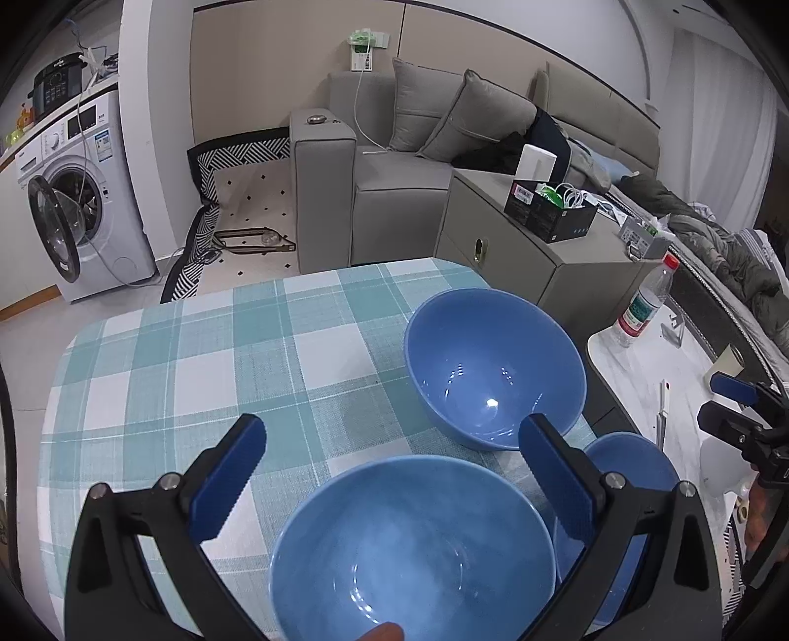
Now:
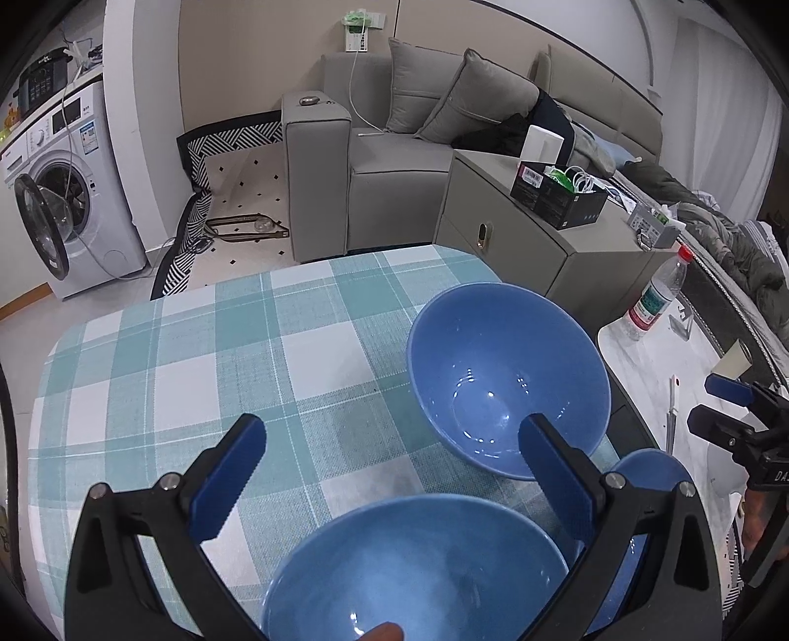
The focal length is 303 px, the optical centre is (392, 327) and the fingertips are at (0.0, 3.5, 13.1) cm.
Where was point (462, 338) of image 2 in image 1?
[453, 336]
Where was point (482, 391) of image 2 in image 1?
[473, 384]
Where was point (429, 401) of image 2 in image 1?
[425, 391]
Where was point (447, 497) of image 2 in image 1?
[437, 459]
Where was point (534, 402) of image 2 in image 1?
[519, 393]
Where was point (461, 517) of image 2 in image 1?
[451, 482]
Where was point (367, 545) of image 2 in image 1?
[363, 507]
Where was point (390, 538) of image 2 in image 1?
[388, 502]
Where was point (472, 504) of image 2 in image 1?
[461, 468]
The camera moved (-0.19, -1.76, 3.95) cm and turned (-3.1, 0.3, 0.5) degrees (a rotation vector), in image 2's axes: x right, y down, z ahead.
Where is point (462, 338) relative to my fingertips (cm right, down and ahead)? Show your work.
In image 1: (453, 336)
Lens distortion: small
Corrected for the turn = (453, 336) rotated by (3.1, -0.3, -0.5) degrees = (451, 319)
Disparity in y = 319 - 338 = -19 px
Pixels from centre = 319 - 327 = -8 px
Depth = (focal length * move down - pixels from centre * move ahead) / disparity = (303 * (-1.76) - (-8) * 3.95) / (-19) = (-533.28 - (-31.6)) / (-19) = -501.68 / (-19) = 26.4 cm
Right of the camera = (x - centre x) * depth / focal length = (462 - 392) * 26.4 / 303 = 6.1 cm
Down from the camera = (y - centre y) * depth / focal length = (338 - 327) * 26.4 / 303 = 1.0 cm
Offset = (right, down, depth) - fingertips = (6.1, 1.0, 26.4) - (0.0, 3.5, 13.1) = (6.1, -2.5, 13.3) cm
Between the fingers? no
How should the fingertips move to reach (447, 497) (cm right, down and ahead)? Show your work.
In image 1: (437, 459)
Lens distortion: too large to triangulate
Depth: about 13.8 cm
Right of the camera: about 2.8 cm
Down from the camera: about 8.8 cm
Offset = (right, down, depth) - fingertips = (2.8, 8.8, 13.8) - (0.0, 3.5, 13.1) = (2.8, 5.3, 0.7) cm
Between the fingers? no
